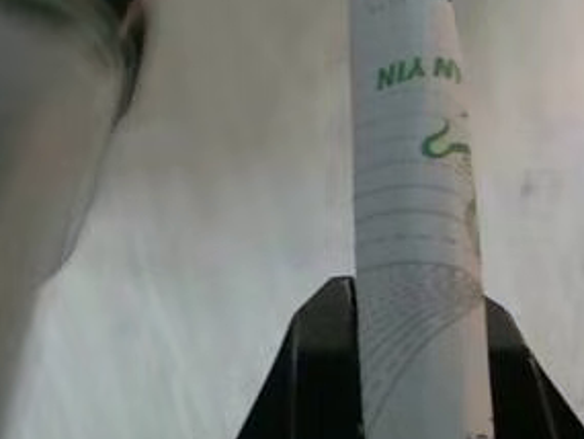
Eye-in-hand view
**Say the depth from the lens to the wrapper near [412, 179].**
approximately 0.088 m

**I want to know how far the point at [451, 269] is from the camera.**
approximately 0.082 m

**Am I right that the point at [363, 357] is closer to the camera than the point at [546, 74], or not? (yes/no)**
yes

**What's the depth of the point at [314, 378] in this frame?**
approximately 0.082 m

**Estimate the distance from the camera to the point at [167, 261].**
approximately 0.633 m

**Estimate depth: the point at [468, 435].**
approximately 0.072 m

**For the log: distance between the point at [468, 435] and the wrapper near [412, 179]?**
approximately 0.028 m

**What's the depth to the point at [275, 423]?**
approximately 0.078 m

